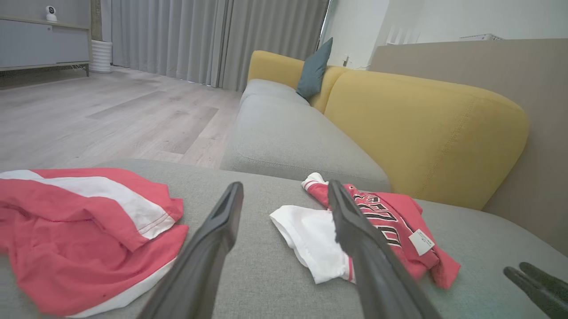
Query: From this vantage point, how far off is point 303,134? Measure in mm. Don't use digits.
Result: eight hundred twelve millimetres
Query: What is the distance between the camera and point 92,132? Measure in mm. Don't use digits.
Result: one thousand two hundred eleven millimetres
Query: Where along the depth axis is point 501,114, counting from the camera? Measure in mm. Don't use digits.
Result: five hundred eighty millimetres
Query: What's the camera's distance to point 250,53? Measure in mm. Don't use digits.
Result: three thousand three hundred twelve millimetres
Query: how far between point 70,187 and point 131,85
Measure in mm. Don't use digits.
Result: two thousand six hundred seventy-seven millimetres
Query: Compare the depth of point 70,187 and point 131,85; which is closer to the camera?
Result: point 70,187
